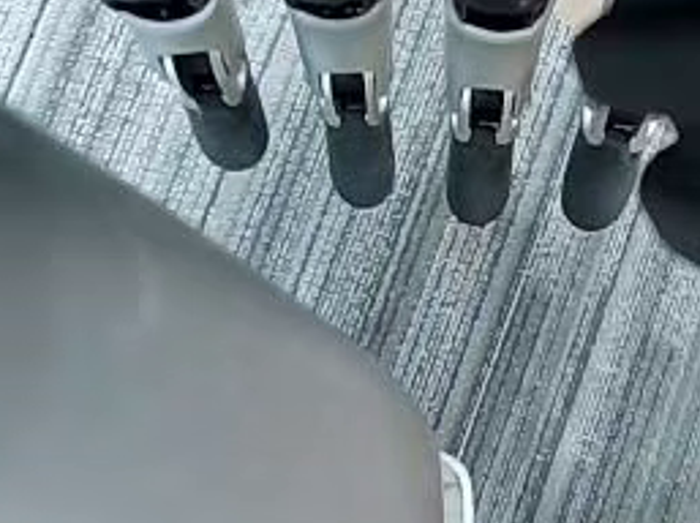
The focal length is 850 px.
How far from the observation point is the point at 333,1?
0.141 m

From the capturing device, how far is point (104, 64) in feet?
1.661

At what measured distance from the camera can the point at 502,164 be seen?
0.601ft

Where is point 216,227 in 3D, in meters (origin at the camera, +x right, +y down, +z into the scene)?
(-0.074, -0.017, 0.501)

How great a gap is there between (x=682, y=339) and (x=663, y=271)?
47 millimetres

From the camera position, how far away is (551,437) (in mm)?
523

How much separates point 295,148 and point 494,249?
135mm

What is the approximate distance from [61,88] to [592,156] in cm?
40.1

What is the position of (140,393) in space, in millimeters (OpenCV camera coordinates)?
(-24, 15, 98)

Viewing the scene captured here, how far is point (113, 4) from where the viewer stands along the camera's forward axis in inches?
5.41

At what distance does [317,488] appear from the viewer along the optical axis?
0.362 feet

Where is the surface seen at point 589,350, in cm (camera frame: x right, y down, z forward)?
(15.5, 5.7, 53.9)

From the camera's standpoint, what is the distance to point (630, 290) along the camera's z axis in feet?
1.813

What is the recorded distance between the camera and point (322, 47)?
0.510 feet

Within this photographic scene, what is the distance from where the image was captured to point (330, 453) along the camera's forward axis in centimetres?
11.3
